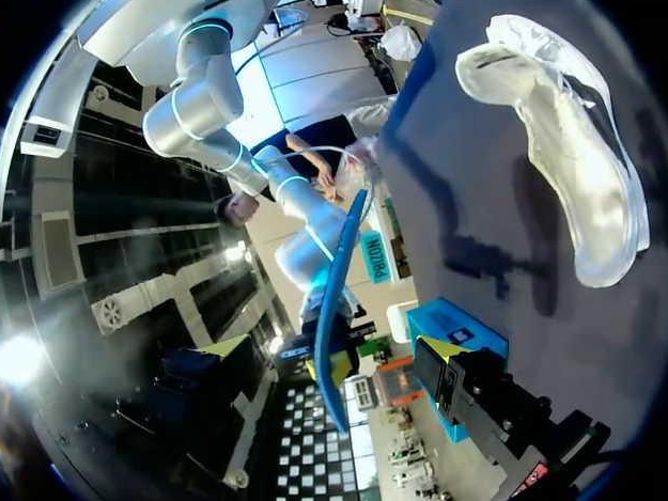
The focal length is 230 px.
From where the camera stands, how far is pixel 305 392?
248.29 inches

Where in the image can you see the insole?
(329, 306)

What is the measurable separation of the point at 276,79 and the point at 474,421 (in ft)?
8.634

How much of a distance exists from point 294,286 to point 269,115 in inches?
68.54

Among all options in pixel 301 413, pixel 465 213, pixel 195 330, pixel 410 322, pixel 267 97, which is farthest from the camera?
pixel 301 413

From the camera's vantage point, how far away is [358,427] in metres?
5.191

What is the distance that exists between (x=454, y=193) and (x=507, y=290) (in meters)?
0.241

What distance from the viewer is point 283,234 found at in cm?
226.7

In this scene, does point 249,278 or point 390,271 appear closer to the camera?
point 390,271

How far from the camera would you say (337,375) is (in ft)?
0.691

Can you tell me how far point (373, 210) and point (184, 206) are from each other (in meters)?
4.483

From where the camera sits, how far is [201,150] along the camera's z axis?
1.192ft

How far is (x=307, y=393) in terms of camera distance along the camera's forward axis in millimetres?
6279

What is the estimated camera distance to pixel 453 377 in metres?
0.061

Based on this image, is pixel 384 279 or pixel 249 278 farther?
pixel 249 278

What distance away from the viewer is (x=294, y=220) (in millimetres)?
2232

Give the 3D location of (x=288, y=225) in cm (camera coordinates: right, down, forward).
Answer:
(-46.4, -24.9, 224.5)

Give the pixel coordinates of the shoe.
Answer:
(561, 153)

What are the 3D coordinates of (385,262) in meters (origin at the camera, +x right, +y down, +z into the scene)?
(0.414, 0.095, 1.794)
